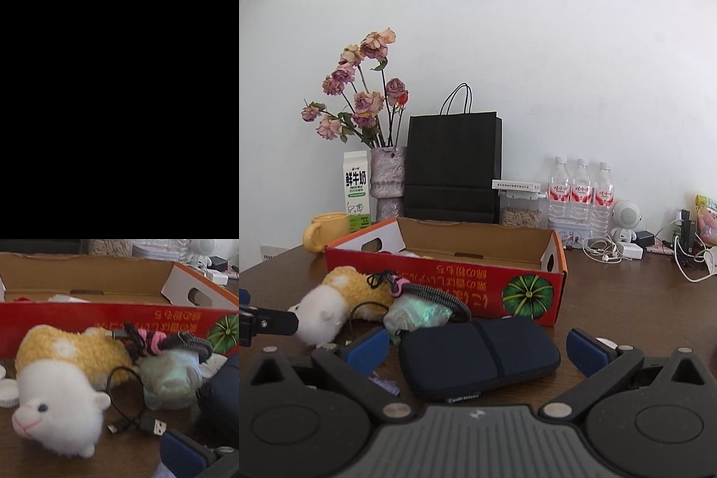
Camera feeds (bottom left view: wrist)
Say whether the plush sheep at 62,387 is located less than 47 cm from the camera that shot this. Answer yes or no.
Yes.
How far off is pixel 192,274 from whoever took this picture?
48.9 cm.
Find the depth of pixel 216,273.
74.8 cm.
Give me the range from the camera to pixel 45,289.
49.1 cm.
